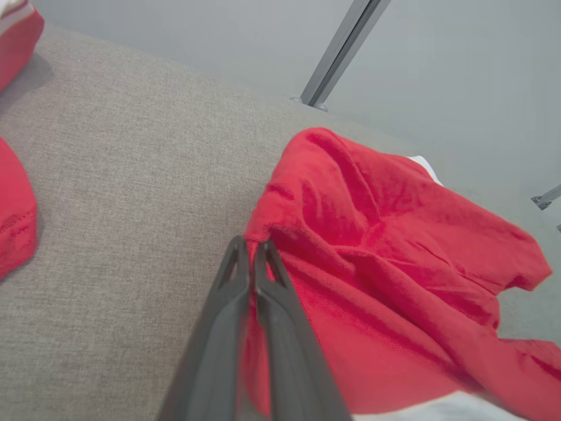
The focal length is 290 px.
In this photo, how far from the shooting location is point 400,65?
2.098ft

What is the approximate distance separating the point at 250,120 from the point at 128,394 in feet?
0.764

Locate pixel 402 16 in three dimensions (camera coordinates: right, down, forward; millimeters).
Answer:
(230, -367, 565)

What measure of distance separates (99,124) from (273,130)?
0.150m

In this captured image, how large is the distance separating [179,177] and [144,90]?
0.325 ft

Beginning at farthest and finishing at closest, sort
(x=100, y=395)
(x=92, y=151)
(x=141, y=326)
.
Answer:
(x=92, y=151) → (x=141, y=326) → (x=100, y=395)

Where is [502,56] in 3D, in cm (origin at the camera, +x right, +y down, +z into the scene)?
(48.2, -33.6, 65.3)

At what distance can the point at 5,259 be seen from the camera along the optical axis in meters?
0.108

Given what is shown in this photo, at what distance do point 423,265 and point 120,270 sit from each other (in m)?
0.186

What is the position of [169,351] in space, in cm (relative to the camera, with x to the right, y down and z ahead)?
(-5.2, 6.6, 12.6)

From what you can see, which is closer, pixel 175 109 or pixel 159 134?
pixel 159 134

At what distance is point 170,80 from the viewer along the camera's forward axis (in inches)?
10.25

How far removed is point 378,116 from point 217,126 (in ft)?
1.947

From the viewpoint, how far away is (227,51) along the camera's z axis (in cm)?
55.2

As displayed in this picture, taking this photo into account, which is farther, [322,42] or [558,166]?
[558,166]

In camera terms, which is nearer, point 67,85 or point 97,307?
point 97,307

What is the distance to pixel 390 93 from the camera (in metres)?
0.691

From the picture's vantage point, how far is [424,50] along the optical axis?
622 millimetres

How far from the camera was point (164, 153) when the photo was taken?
19.5cm

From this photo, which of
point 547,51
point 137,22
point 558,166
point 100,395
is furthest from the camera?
point 558,166

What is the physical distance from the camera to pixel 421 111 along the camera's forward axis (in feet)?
2.420

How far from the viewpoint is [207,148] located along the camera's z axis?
0.716 feet

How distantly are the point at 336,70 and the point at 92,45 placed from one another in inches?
19.77
